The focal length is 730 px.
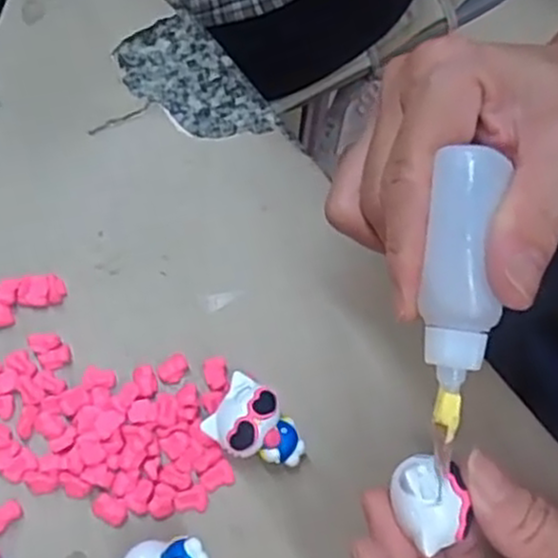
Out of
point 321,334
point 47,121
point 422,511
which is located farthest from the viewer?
point 47,121

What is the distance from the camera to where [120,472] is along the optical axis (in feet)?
0.87

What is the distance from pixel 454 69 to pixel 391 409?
0.421 feet

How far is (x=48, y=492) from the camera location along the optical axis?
26.3cm

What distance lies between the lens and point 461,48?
0.736 feet

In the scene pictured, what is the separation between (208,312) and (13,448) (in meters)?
0.09

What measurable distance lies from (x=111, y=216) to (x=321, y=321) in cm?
9.9

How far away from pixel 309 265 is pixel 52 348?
10.7cm

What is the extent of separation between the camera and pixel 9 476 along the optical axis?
0.860 ft

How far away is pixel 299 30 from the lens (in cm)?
53.1

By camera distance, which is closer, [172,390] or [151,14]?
[172,390]

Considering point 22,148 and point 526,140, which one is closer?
point 526,140

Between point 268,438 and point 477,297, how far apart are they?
9.5 centimetres

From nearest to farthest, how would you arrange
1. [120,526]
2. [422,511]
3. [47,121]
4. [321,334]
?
[422,511] → [120,526] → [321,334] → [47,121]

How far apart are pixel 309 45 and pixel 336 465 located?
377 mm

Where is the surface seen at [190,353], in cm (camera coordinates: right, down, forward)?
(-3.5, 2.9, 28.9)

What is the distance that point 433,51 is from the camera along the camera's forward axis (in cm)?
22.5

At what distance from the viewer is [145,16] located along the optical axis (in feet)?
1.17

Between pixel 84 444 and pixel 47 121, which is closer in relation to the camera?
pixel 84 444

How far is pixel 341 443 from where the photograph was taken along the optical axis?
277 millimetres

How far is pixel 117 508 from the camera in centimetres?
25.9

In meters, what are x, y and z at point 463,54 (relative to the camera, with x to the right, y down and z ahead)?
(0.056, -0.069, 0.224)

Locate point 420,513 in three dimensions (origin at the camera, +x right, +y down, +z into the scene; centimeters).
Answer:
(4.1, 6.7, 21.6)
